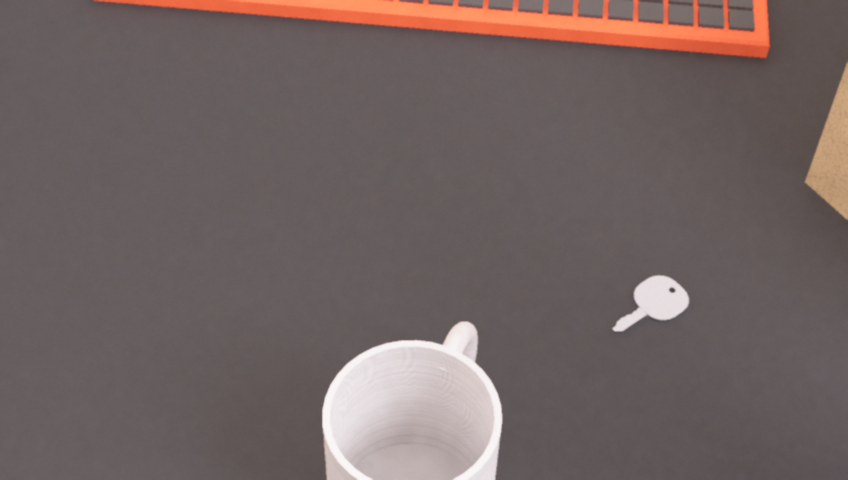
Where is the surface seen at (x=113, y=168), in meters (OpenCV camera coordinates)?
(-0.182, -0.042, 0.831)

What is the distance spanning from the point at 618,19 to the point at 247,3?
0.24m

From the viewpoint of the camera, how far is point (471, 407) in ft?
2.18

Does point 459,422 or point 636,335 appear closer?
point 459,422

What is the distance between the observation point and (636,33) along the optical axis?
890 millimetres

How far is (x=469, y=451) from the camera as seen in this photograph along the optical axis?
27.32 inches

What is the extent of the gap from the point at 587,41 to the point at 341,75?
0.518ft

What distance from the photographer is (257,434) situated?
2.371 feet

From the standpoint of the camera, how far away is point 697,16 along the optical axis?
2.950 feet

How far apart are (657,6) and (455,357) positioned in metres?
0.35

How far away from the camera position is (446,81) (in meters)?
0.88

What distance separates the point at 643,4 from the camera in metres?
0.90

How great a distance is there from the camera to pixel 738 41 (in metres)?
0.89

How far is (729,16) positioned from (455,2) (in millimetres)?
173

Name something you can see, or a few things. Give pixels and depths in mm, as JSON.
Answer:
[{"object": "key", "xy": [655, 302], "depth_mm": 775}]

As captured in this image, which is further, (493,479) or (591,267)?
(591,267)

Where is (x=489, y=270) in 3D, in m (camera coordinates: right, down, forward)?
(0.036, 0.017, 0.790)

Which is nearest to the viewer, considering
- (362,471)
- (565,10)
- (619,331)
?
(362,471)
